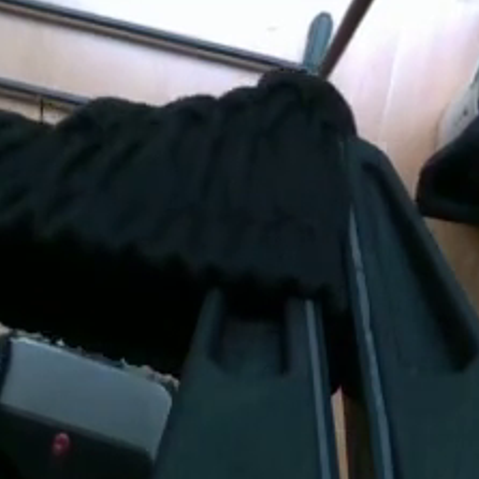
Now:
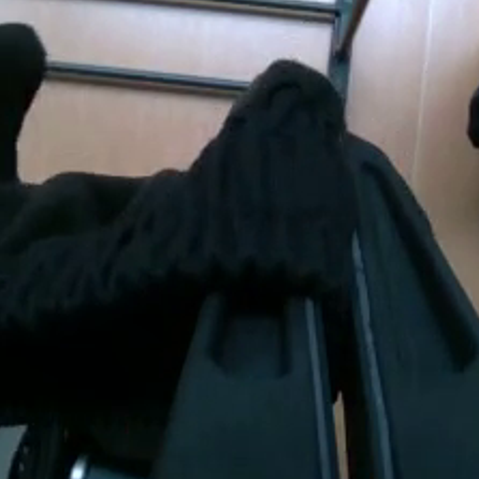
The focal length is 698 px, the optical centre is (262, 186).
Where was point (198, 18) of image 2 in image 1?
[170, 60]
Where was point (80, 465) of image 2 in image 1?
out of view
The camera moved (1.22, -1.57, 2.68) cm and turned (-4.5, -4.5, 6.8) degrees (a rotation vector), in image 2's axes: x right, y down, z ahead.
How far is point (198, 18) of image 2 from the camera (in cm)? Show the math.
In image 1: (170, 60)
Lens distortion: small
With the camera's turn undone = (170, 60) rotated by (4.5, 4.5, -6.8) degrees = (207, 13)
Shift in x = 207 - 198 = 9 px, too small to triangulate
Estimated depth ≈ 129.5 cm
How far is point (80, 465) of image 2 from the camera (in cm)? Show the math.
In image 1: out of view, so can't triangulate
Estimated depth ≈ 105.2 cm
